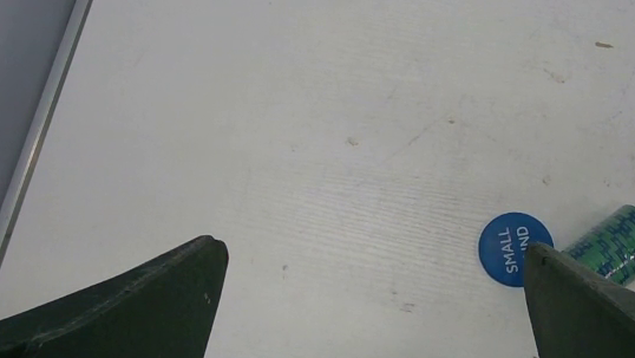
Question: Which way should I jog the tool to line it up with the blue disc, left or right?
Answer: Right!

Question: How far into the scene is the blue disc, counting from the camera? Round it.
Answer: Maybe 13 in.

